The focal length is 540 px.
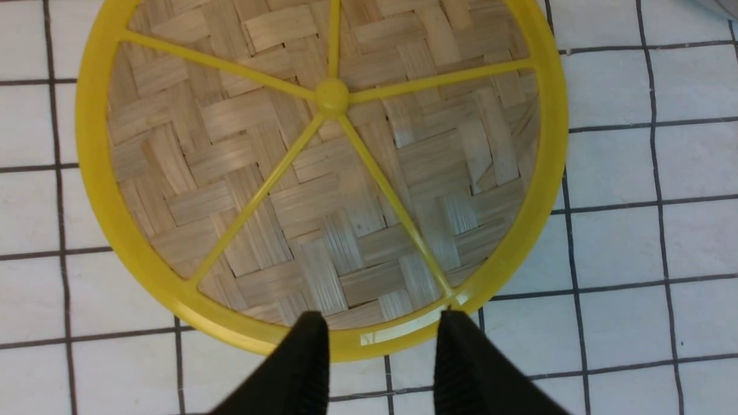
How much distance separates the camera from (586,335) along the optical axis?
258mm

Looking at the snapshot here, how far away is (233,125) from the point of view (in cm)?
22.2

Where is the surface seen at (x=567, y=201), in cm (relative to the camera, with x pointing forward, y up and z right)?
(26.2, 0.3, 9.6)

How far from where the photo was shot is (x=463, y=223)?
0.764 feet

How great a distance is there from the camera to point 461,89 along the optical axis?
0.234 meters

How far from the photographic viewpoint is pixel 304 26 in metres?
0.227

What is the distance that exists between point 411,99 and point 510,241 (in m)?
0.075

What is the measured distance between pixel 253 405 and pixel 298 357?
0.015 meters

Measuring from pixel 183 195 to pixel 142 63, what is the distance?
59mm

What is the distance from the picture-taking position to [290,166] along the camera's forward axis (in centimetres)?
22.1

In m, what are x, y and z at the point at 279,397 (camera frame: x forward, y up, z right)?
(0.080, -0.028, -0.013)

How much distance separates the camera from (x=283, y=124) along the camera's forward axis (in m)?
0.221

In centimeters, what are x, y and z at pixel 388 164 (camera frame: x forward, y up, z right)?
(22.4, 1.8, 0.8)

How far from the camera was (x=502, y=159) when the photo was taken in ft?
0.781

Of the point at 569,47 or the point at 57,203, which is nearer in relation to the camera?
the point at 57,203

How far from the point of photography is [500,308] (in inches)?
10.08

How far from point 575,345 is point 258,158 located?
0.171 meters

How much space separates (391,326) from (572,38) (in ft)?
0.540

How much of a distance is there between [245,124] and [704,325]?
0.775 feet

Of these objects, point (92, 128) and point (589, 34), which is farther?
point (589, 34)

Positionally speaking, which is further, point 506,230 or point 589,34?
point 589,34
